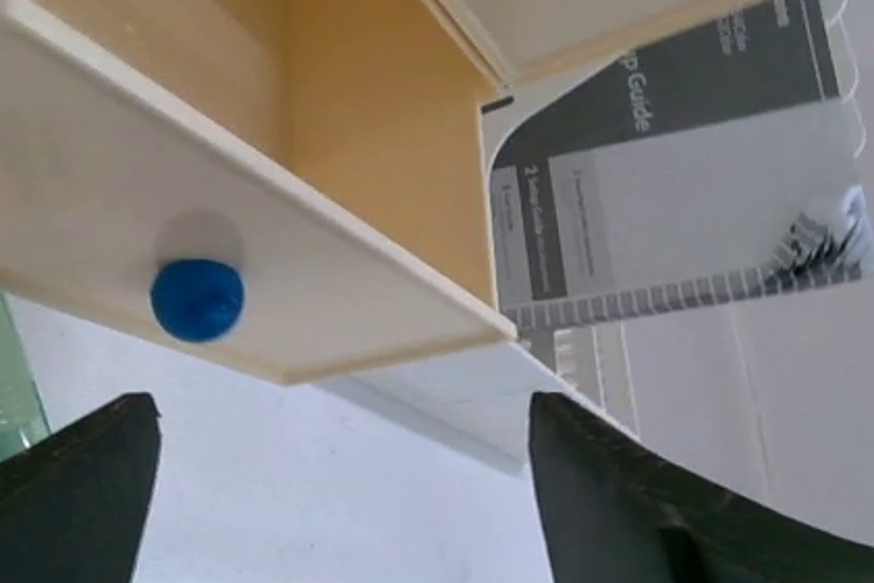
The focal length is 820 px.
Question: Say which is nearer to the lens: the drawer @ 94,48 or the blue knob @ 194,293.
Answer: the drawer

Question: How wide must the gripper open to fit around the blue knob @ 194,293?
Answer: 0.7 in

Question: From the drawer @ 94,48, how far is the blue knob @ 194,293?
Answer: 2.4 in

